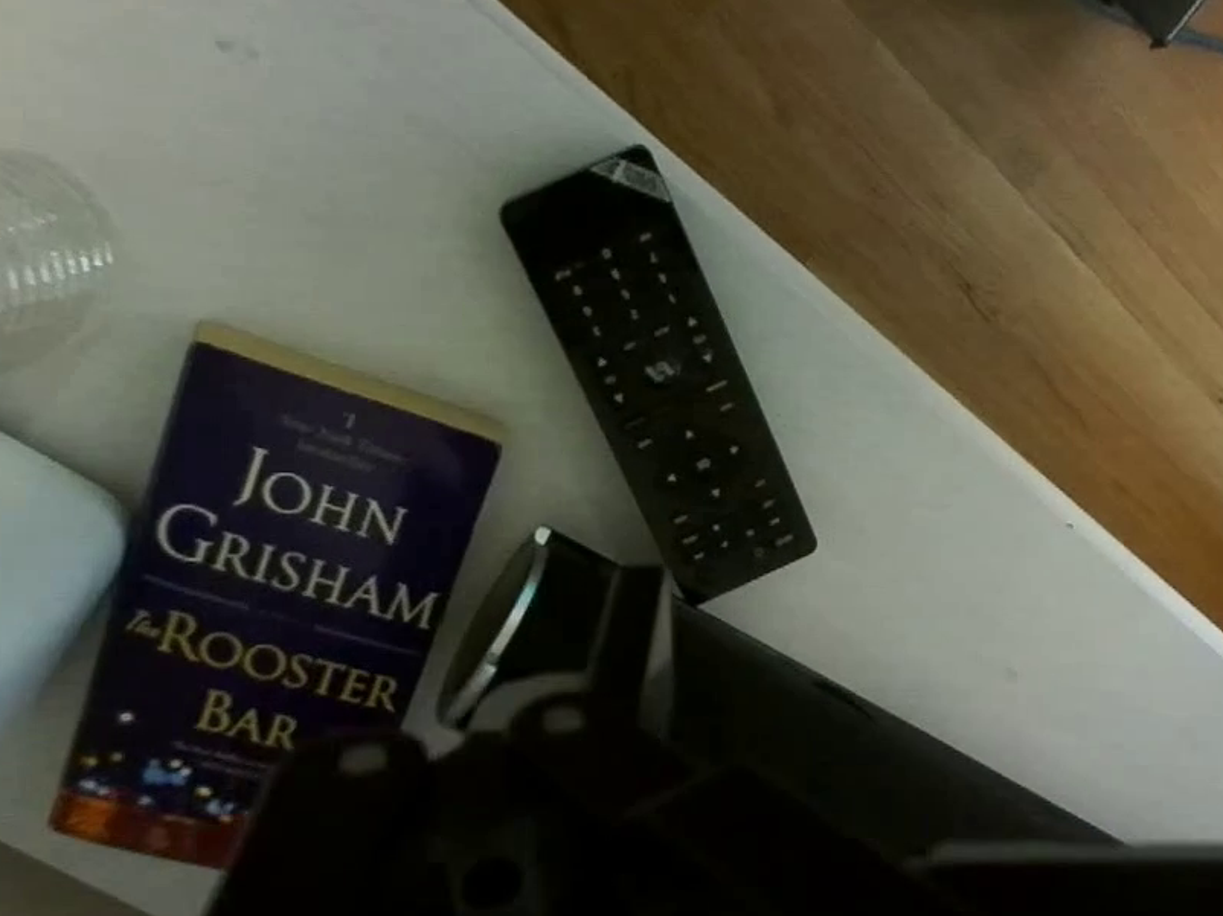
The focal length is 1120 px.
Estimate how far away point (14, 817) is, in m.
0.42
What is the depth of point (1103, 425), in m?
1.17
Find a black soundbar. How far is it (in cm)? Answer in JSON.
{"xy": [818, 735], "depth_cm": 41.6}
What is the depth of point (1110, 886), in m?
0.09
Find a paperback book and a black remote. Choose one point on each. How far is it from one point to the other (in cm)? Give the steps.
Paperback book: at (287, 581), depth ≈ 38.6 cm
Black remote: at (659, 368), depth ≈ 38.9 cm
Offset in the image plane ≈ 14.8 cm
Depth offset = 38.9 - 38.6 = 0.3 cm
Distance = √(offset in the image plane² + depth offset²) = √(14.8² + 0.3²) = 14.8 cm
